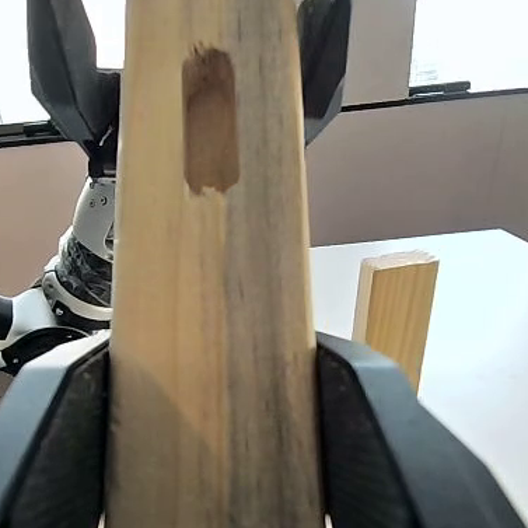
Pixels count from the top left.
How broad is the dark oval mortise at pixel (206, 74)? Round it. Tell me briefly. The width of the dark oval mortise at pixel (206, 74) is 1 cm.
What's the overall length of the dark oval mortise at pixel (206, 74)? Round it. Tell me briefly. Along its longest axis, the dark oval mortise at pixel (206, 74) measures 3 cm.
